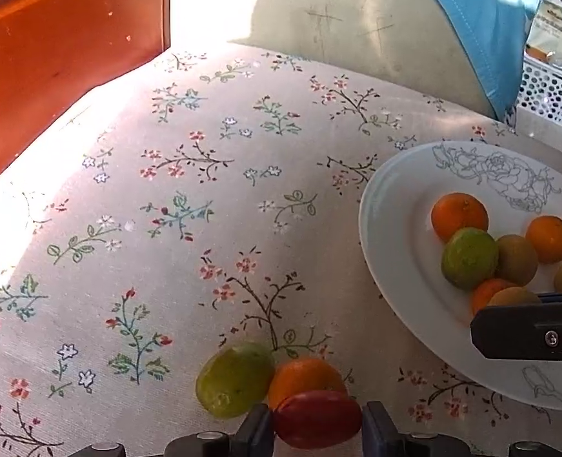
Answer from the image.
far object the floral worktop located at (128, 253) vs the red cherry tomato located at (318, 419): The floral worktop.
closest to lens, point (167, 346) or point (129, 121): Point (167, 346).
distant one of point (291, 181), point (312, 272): Point (291, 181).
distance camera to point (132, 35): 15 inches.
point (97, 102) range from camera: 14 inches.
